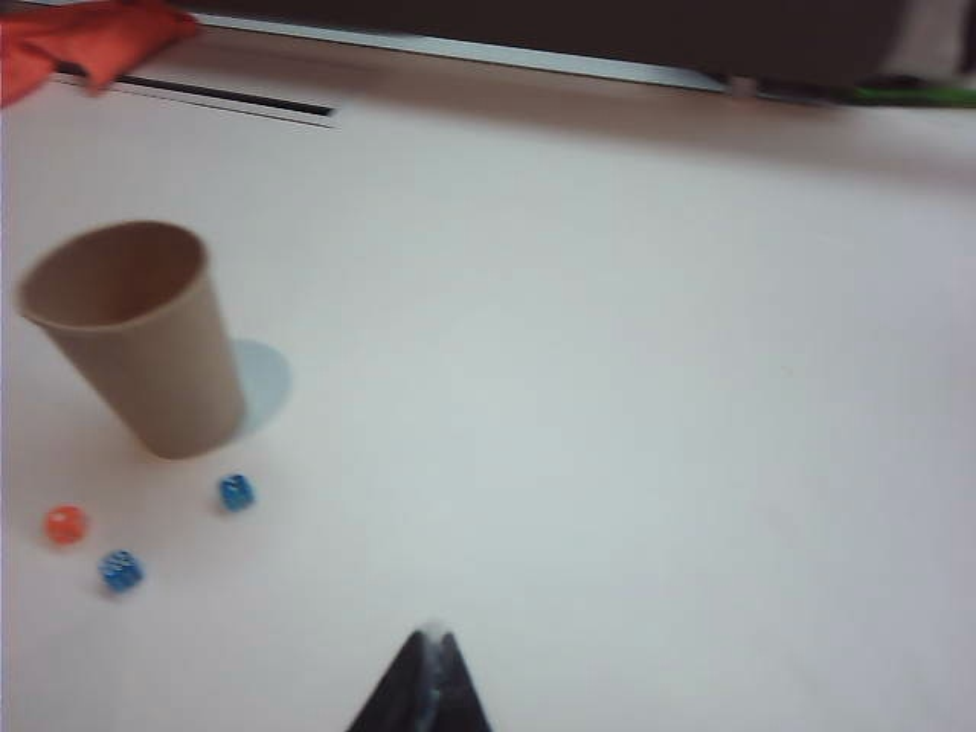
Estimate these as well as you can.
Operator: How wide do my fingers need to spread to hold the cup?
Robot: Approx. 0.068m
